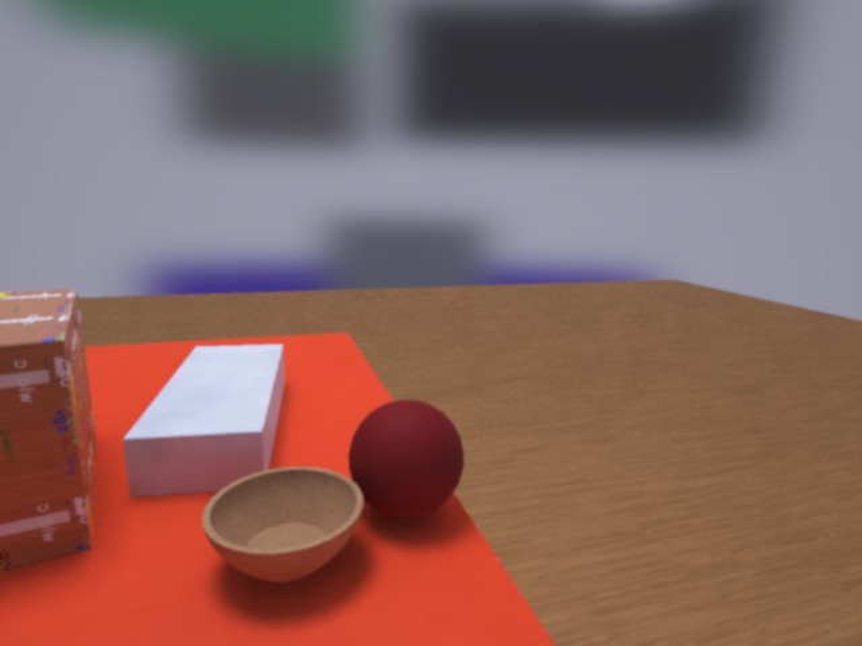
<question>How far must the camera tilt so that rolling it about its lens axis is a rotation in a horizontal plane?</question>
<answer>76°.</answer>
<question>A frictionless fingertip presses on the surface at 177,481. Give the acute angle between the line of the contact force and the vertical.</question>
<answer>90°.</answer>
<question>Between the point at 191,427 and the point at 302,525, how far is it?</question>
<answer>0.109 metres.</answer>
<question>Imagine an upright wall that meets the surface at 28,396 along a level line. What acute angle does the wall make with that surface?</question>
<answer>0°.</answer>
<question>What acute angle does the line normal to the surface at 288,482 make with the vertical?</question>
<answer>69°.</answer>
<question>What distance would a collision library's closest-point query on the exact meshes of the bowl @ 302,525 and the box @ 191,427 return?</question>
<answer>0.040 metres.</answer>
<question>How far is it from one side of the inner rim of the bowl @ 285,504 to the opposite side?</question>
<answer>0.076 metres.</answer>
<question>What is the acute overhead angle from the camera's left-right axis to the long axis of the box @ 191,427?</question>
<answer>79°.</answer>
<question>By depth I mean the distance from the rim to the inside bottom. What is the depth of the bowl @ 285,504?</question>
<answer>0.027 metres.</answer>
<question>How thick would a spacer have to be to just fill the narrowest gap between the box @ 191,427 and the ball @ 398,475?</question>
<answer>0.064 metres.</answer>
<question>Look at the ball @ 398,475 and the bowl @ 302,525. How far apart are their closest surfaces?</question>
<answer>0.004 metres.</answer>
